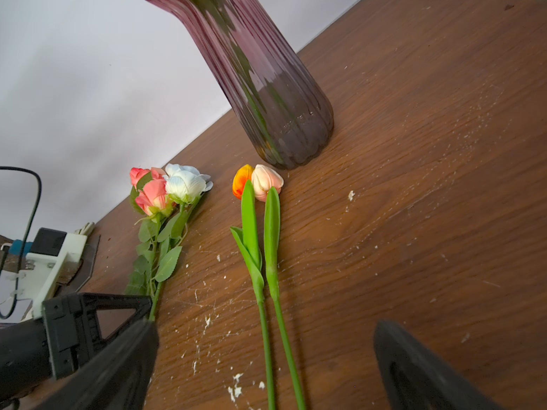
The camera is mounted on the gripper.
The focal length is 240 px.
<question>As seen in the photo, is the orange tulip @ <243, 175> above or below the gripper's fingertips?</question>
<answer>above</answer>
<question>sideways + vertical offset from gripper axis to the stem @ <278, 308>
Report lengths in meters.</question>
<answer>right by 0.014 meters, down by 0.074 meters</answer>
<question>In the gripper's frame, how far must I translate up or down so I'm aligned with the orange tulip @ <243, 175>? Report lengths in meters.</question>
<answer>down by 0.021 meters</answer>
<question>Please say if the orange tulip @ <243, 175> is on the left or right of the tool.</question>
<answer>left</answer>
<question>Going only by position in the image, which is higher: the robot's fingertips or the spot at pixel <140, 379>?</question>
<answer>the robot's fingertips</answer>
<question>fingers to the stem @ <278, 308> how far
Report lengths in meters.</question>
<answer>about 0.108 meters</answer>
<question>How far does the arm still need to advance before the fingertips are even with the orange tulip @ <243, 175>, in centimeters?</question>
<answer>about 22.6 centimeters</answer>
